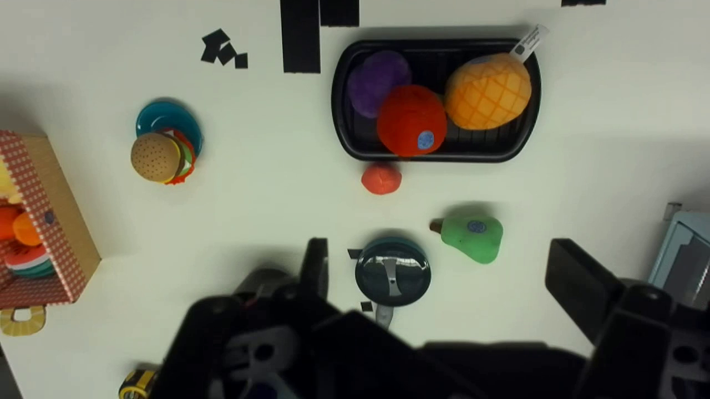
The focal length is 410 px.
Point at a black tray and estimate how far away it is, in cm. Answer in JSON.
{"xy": [435, 57], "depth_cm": 50.7}
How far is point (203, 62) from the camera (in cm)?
55.0
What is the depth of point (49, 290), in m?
0.642
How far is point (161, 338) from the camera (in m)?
0.745
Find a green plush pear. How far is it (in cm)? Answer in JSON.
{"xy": [472, 233], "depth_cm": 54.0}
